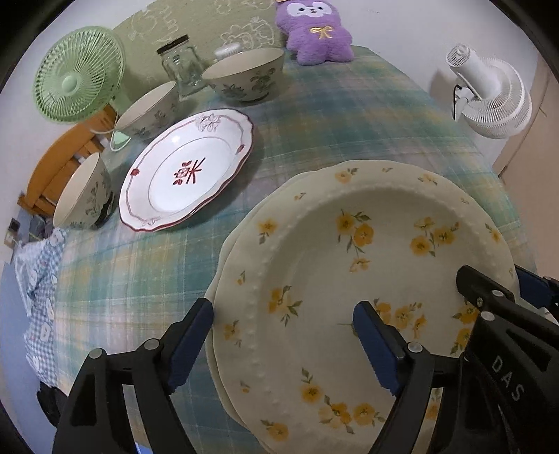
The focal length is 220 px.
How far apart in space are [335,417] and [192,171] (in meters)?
0.259

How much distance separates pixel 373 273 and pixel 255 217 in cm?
8.5

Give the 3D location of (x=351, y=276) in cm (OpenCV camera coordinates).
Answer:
(4.5, 2.2, 13.3)

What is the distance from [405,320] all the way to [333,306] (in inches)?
1.94

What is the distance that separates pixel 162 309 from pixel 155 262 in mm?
49

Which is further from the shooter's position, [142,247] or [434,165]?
[142,247]

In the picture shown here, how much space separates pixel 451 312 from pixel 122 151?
541mm

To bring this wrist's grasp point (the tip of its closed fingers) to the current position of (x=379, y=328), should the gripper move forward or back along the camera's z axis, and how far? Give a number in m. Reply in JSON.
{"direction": "back", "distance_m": 0.047}

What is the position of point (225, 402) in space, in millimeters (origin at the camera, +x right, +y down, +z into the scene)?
(-32, 90, 94)

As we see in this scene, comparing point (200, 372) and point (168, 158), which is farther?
point (168, 158)

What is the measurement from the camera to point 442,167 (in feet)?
0.553

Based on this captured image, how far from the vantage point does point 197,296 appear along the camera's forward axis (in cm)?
16.5

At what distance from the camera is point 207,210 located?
0.652 ft

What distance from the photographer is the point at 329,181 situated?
0.136 meters

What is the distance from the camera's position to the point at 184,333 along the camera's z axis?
0.079m

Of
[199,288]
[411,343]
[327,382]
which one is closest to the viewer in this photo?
[411,343]

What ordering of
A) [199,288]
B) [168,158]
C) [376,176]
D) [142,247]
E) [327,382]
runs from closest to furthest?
[327,382] < [376,176] < [199,288] < [142,247] < [168,158]

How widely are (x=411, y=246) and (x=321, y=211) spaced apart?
2.68 inches

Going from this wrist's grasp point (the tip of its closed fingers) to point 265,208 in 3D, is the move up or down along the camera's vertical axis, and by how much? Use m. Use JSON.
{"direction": "up", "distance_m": 0.057}

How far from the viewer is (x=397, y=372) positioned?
0.060m

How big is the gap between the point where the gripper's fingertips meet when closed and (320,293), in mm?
24

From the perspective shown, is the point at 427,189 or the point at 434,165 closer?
the point at 427,189

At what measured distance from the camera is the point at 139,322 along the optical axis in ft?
0.542

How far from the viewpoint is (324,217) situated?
13.2 cm

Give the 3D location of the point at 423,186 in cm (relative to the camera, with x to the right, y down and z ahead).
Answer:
(9.6, -3.8, 11.9)

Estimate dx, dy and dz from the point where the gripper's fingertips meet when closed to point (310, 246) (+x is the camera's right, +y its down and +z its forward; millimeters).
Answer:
(18, -33, 3)

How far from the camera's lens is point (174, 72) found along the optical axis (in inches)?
11.32
